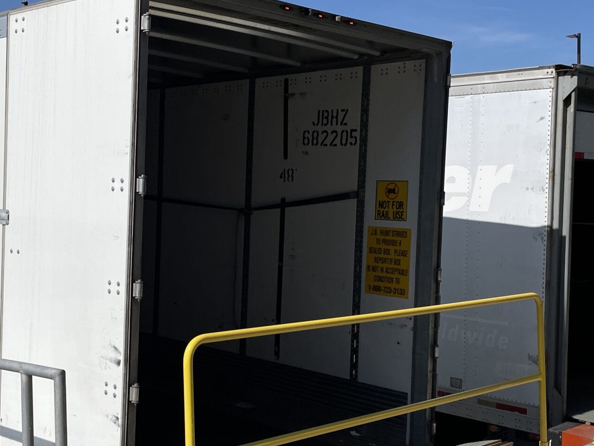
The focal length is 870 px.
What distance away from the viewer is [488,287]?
740cm

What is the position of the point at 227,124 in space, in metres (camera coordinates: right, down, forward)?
(-0.63, -0.88, 7.73)

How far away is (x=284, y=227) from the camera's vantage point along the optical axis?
282 inches

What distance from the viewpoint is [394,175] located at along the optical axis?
608 cm

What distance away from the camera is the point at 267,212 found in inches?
290

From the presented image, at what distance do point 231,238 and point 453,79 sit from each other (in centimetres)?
239

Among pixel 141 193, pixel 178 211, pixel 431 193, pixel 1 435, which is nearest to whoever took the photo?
pixel 141 193

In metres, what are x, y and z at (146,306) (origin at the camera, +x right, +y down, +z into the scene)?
(-1.52, 0.84, 8.69)

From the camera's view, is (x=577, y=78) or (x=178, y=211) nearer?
(x=577, y=78)

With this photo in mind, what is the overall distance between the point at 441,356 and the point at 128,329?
429 centimetres

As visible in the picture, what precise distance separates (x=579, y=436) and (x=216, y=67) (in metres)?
4.16

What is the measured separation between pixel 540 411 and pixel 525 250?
1.78 metres

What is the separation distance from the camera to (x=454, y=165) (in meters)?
7.68

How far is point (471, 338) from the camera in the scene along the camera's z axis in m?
7.40

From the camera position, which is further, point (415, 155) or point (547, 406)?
point (547, 406)

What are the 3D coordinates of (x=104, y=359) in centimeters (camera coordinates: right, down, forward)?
(-91, 65, 404)

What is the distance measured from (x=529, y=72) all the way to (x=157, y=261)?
3923 millimetres

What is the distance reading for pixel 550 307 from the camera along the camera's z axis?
705cm

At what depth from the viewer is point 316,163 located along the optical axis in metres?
6.80

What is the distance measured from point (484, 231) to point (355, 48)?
2361 millimetres

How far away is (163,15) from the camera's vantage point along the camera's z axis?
4559 millimetres

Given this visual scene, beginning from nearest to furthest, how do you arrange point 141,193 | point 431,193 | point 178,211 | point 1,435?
point 141,193, point 1,435, point 431,193, point 178,211
